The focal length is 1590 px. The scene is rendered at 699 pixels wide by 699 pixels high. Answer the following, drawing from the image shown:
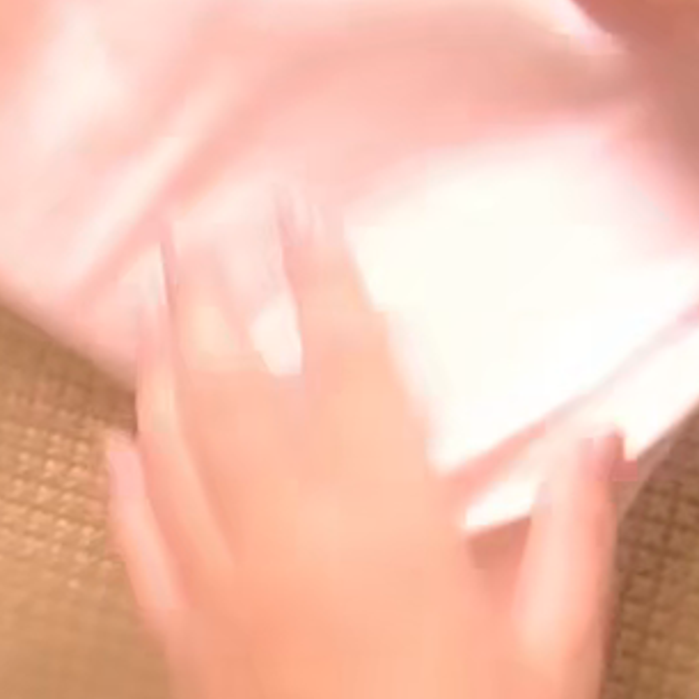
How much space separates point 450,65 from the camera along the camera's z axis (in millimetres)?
357

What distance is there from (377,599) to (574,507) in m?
0.054

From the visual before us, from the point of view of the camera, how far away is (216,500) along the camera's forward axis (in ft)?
1.075

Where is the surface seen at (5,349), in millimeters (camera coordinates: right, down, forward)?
(-85, 0, 393)

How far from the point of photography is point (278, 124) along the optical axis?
360mm

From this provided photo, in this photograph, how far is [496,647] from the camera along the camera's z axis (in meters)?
0.312

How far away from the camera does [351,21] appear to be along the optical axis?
1.166ft

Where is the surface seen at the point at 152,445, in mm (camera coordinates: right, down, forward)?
(-42, 20, 340)

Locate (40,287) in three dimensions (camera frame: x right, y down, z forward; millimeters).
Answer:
(-72, -15, 372)

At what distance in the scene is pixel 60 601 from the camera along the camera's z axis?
0.401m

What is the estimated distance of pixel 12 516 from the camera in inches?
15.74

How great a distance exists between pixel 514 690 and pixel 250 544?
58 mm

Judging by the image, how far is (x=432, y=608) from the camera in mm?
309

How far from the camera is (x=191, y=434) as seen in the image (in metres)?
0.333
